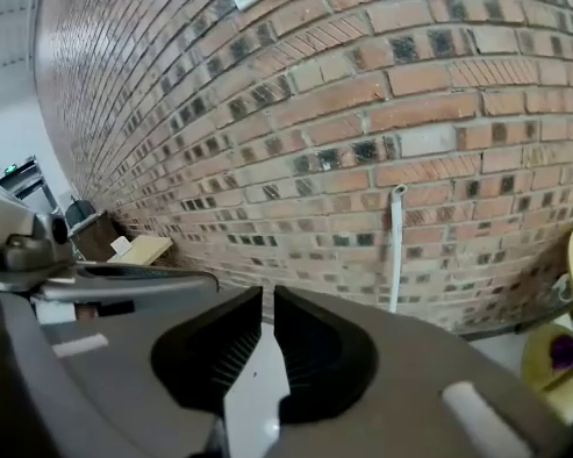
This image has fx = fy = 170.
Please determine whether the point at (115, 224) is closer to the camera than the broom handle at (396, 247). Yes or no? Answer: No.
